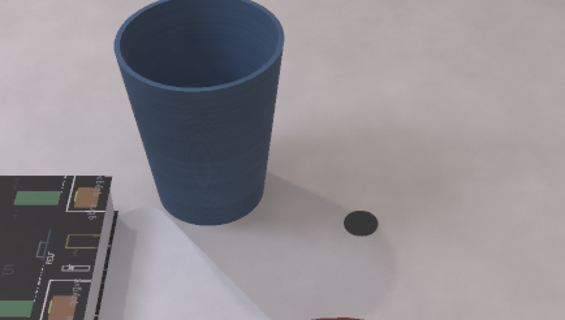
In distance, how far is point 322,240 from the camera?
591 mm

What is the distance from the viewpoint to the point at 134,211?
60.8cm

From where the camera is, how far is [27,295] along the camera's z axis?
52.3cm

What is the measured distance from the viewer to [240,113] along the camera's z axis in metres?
0.54

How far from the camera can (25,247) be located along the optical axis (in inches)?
21.58

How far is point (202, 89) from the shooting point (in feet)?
1.71

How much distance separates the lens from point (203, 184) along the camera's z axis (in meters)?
0.57

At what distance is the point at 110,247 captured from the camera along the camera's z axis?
58.5cm
